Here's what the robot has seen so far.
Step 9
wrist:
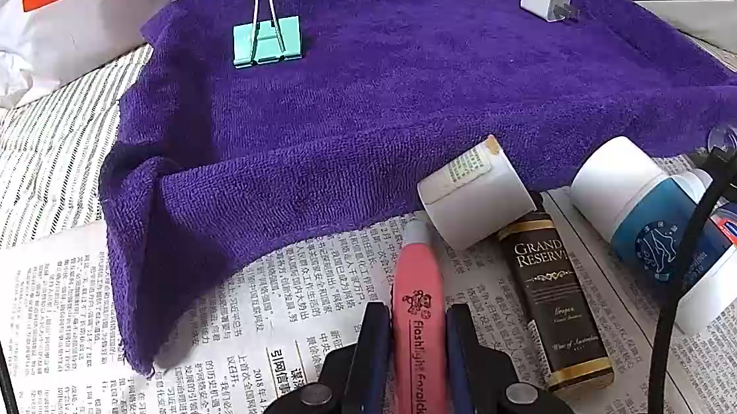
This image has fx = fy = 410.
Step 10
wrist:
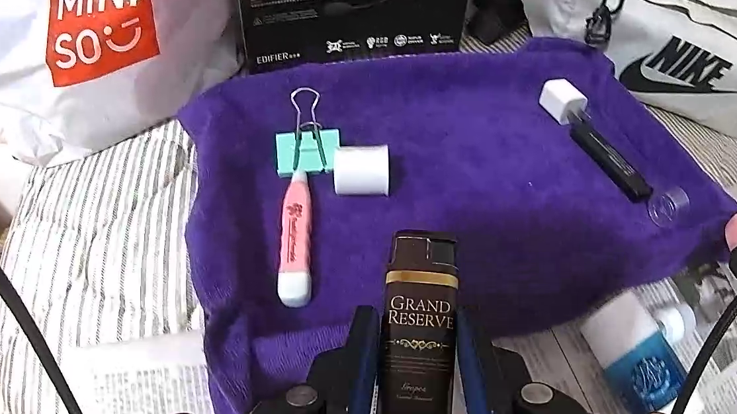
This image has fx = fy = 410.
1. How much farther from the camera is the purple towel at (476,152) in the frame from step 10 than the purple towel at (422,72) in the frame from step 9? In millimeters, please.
69 millimetres
